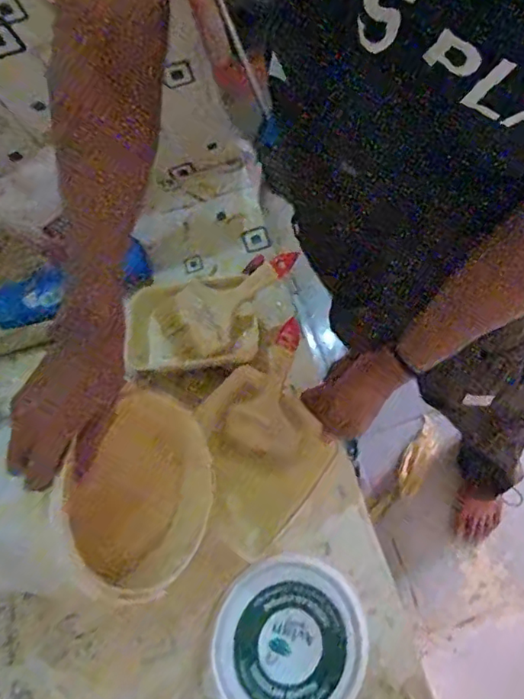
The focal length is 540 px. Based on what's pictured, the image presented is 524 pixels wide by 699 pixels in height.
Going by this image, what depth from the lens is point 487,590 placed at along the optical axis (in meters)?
1.08

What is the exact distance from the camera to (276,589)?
67.9 centimetres

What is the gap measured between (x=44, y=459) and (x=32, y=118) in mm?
451

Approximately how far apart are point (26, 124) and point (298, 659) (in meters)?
0.72

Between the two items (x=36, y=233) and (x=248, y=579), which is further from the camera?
(x=36, y=233)

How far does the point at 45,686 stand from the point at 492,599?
2.597 feet

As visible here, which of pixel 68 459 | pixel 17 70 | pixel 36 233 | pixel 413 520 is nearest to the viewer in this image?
pixel 68 459

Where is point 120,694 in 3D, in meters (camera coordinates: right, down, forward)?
(-0.149, 0.379, 0.697)

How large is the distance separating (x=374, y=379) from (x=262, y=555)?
0.25 meters

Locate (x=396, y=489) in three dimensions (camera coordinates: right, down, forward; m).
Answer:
(0.295, 0.291, 1.166)

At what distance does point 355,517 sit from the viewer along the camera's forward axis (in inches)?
27.12

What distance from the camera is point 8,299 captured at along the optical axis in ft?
2.66

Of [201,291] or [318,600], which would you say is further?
[201,291]

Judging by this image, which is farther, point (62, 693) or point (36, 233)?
point (36, 233)

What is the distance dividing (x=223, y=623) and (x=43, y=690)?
213mm

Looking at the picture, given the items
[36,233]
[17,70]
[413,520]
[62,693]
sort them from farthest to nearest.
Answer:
[413,520] → [36,233] → [62,693] → [17,70]

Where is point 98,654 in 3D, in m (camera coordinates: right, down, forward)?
(-0.180, 0.344, 0.713)

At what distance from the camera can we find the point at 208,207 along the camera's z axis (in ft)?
2.78

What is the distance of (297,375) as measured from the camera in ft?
2.21

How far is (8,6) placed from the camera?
21.47 inches

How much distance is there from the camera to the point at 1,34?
576 millimetres

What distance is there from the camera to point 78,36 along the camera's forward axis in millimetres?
416

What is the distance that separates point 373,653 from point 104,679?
308 mm
